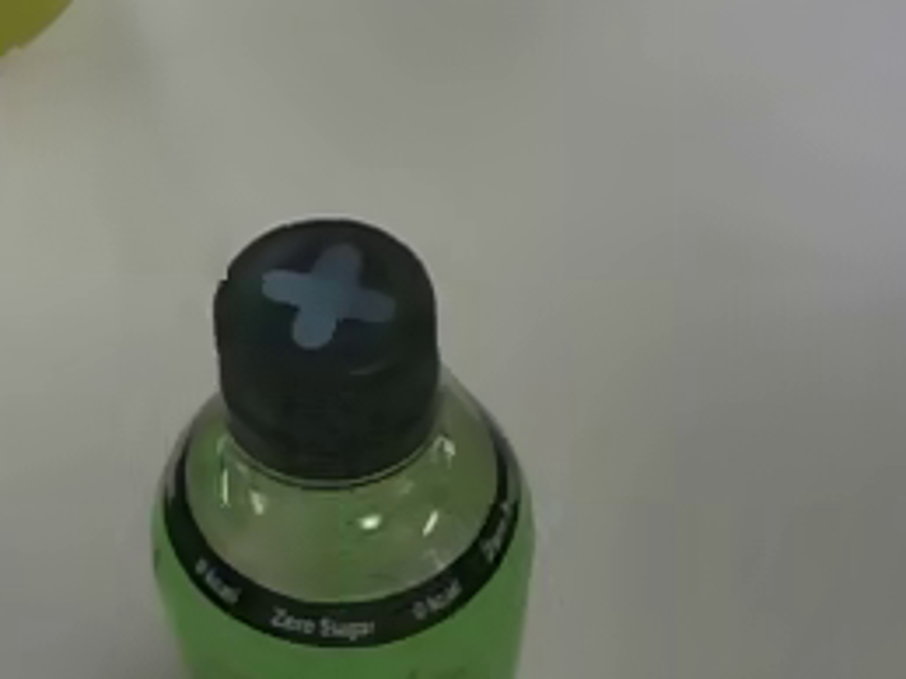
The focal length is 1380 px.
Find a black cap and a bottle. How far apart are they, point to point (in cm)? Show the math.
Black cap: pixel (327, 344), depth ≈ 17.8 cm
Bottle: pixel (344, 579), depth ≈ 20.3 cm
Gap in the image plane ≈ 3.2 cm
Depth gap = 20.3 − 17.8 = 2.5 cm
Straight-line distance = √(gap in the image plane² + depth gap²) = √(3.2² + 2.5²) = 4.1 cm
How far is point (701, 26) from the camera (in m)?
0.527
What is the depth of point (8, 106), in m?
0.512
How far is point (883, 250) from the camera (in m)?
0.461
